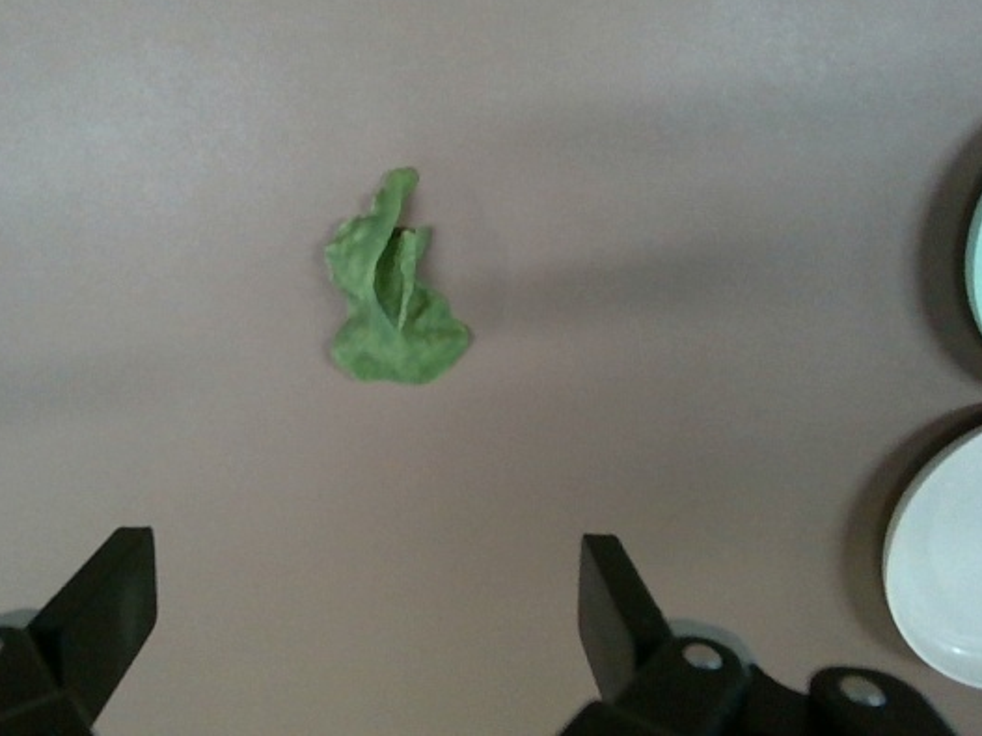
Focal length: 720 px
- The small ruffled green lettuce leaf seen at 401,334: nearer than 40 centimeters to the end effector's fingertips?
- Yes.
